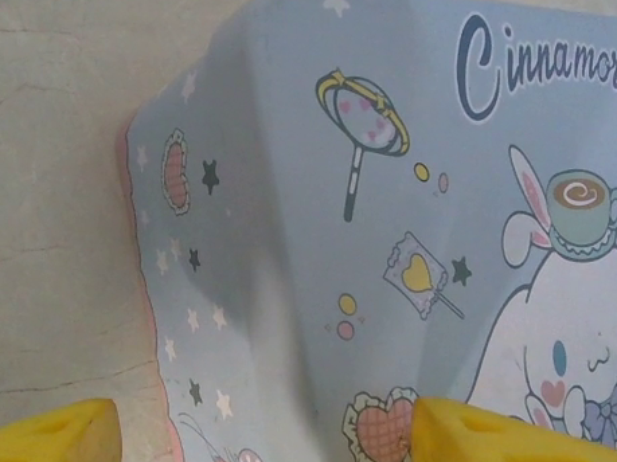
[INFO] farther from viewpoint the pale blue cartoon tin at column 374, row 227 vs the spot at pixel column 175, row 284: the spot at pixel column 175, row 284
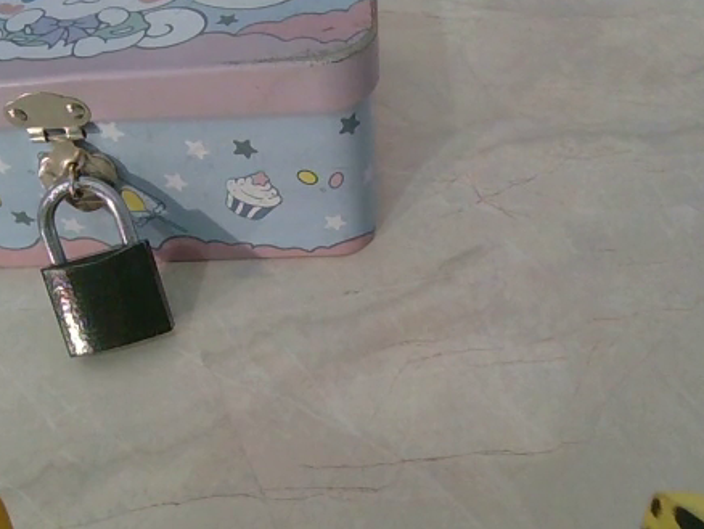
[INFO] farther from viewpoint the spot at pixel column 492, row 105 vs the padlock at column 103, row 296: the spot at pixel column 492, row 105
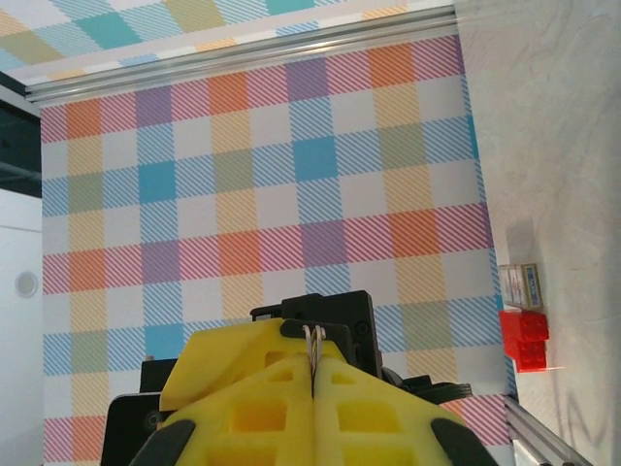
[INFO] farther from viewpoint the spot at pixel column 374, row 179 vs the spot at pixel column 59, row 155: the spot at pixel column 59, row 155
